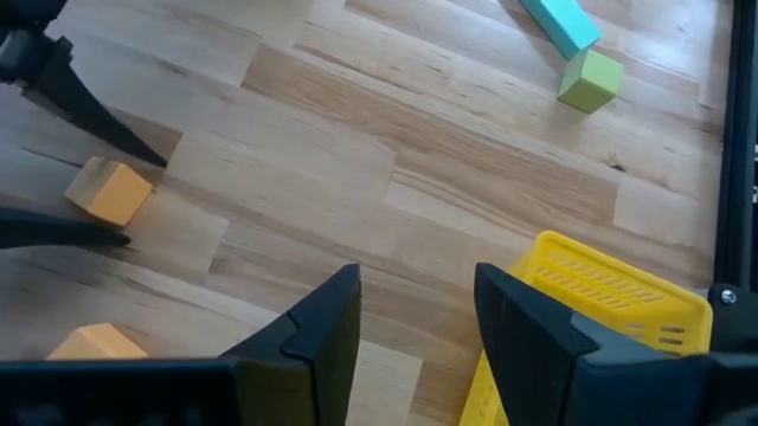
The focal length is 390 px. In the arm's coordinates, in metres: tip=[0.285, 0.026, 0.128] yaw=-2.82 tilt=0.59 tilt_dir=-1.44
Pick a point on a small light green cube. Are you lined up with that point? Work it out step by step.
Small light green cube: pixel (590, 83)
Going straight down, the gripper lands at: (374, 290)
Gap right in the picture ~ 0.154 m
Gap up in the picture ~ 0.148 m
Picture right, in the arm's axes = (cos(yaw), sin(yaw)) = (cos(-2.82), sin(-2.82)) = (-0.949, -0.316)
Picture up, in the arm's axes = (-sin(yaw), cos(yaw)) = (0.316, -0.949)
Move = gap right * picture right + gap up * picture up = 0.154 * (-0.949, -0.316) + 0.148 * (0.316, -0.949) = (-0.099, -0.189) m
Goal = tip + move = (0.285, 0.026) + (-0.099, -0.189) = (0.186, -0.163) m
Distance to move = sqrt((-0.099)**2 + (-0.189)**2) = 0.213 m
Lined up (within 0.02 m)? 0.213 >= 0.02, so no
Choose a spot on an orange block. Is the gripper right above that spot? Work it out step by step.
Orange block: pixel (109, 189)
Going straight down, the gripper lands at: (374, 290)
Gap right in the picture ~ -0.152 m
Gap up in the picture ~ 0.053 m
Picture right, in the arm's axes = (cos(yaw), sin(yaw)) = (cos(-2.82), sin(-2.82)) = (-0.949, -0.316)
Picture up, in the arm's axes = (-sin(yaw), cos(yaw)) = (0.316, -0.949)
Move = gap right * picture right + gap up * picture up = -0.152 * (-0.949, -0.316) + 0.053 * (0.316, -0.949) = (0.161, -0.002) m
Goal = tip + move = (0.285, 0.026) + (0.161, -0.002) = (0.446, 0.024) m
Distance to move = sqrt(0.161**2 + (-0.002)**2) = 0.161 m
Lined up (within 0.02 m)? 0.161 >= 0.02, so no
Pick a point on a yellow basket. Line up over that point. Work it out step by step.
Yellow basket: pixel (628, 299)
Going straight down, the gripper lands at: (374, 290)
Gap right in the picture ~ 0.160 m
Gap up in the picture ~ -0.006 m
Picture right, in the arm's axes = (cos(yaw), sin(yaw)) = (cos(-2.82), sin(-2.82)) = (-0.949, -0.316)
Picture up, in the arm's axes = (-sin(yaw), cos(yaw)) = (0.316, -0.949)
Move = gap right * picture right + gap up * picture up = 0.160 * (-0.949, -0.316) + (-0.006) * (0.316, -0.949) = (-0.154, -0.045) m
Goal = tip + move = (0.285, 0.026) + (-0.154, -0.045) = (0.131, -0.019) m
Distance to move = sqrt((-0.154)**2 + (-0.045)**2) = 0.160 m
Lined up to begin with (within 0.02 m)? 0.160 >= 0.02, so no
